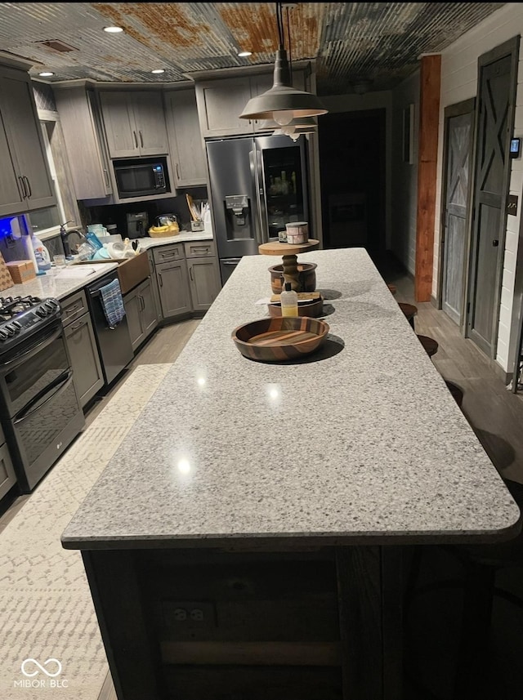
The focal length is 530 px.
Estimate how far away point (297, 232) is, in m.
2.463
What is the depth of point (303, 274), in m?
2.584
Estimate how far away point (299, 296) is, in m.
2.408
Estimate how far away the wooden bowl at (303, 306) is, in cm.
229.5
